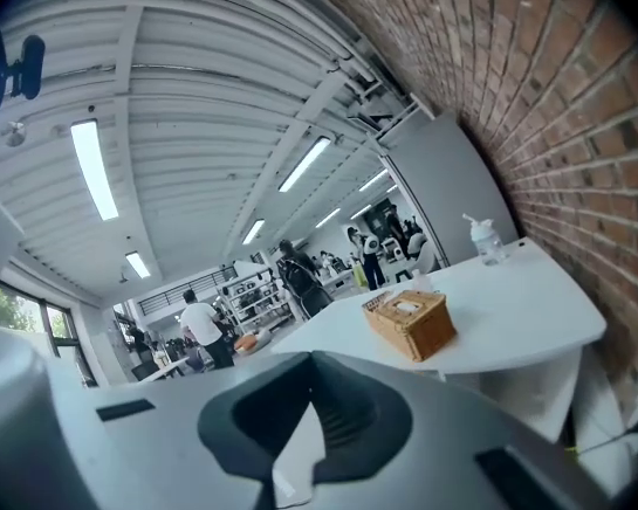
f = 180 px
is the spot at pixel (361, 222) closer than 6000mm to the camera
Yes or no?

yes

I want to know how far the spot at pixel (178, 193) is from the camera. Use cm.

212cm or so.

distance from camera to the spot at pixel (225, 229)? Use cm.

The depth is 390cm.

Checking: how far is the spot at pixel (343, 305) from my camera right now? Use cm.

Looks like 112cm.

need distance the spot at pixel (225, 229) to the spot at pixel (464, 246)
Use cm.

I get 435cm.

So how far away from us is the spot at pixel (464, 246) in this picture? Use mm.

Looks like 983mm.

